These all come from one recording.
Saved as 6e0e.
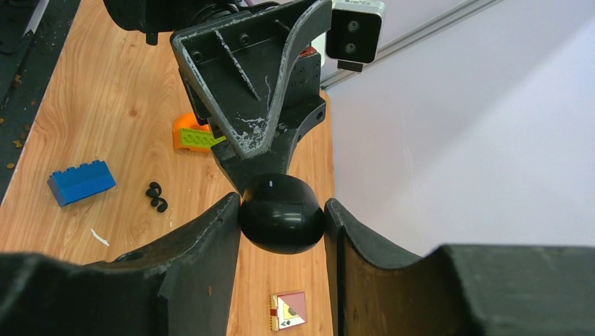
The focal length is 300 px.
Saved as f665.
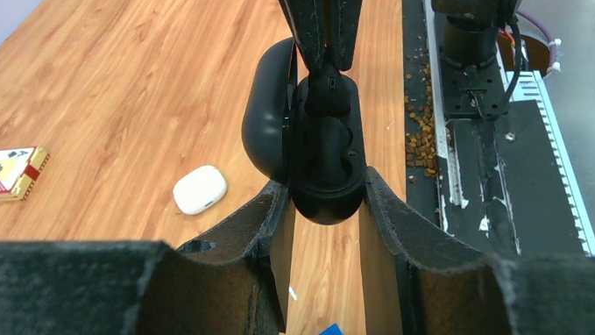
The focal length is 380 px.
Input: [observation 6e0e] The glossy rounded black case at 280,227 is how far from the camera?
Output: About 4.9 in
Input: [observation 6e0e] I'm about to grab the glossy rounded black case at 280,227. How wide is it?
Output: About 1.5 in
